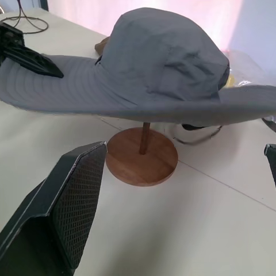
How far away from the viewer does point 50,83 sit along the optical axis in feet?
1.016

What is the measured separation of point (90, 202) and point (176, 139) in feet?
1.280

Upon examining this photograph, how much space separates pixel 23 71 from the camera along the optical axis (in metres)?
0.326

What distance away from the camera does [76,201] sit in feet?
0.236

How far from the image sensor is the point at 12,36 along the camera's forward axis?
0.329 m

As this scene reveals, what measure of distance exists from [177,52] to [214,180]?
0.248 m

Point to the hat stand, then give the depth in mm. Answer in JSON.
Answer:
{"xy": [141, 163], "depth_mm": 392}

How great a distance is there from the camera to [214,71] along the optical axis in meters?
0.235

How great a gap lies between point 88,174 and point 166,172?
0.313 meters

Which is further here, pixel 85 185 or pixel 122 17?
pixel 122 17

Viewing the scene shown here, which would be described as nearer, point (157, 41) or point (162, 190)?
point (157, 41)

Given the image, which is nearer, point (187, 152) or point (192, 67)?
point (192, 67)

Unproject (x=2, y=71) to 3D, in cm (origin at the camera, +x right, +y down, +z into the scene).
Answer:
(-18.0, -8.8, 31.2)

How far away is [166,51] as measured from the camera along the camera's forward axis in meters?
0.235

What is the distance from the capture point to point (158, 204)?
0.348 meters

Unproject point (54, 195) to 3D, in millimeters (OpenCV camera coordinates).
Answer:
(-23, 16, 63)

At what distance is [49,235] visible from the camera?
62 mm

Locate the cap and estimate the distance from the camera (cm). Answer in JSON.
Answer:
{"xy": [161, 63], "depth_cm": 24.0}

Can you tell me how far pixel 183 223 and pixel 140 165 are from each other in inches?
4.66
